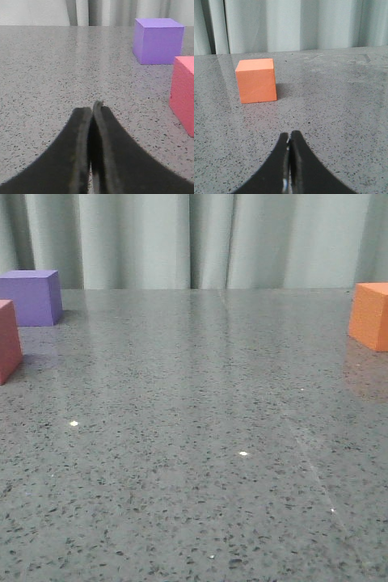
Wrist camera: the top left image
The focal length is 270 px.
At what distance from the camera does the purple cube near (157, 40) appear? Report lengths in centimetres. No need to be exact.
Approximately 41 centimetres.
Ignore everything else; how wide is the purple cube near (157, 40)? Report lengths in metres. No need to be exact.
Somewhere near 0.08 metres.
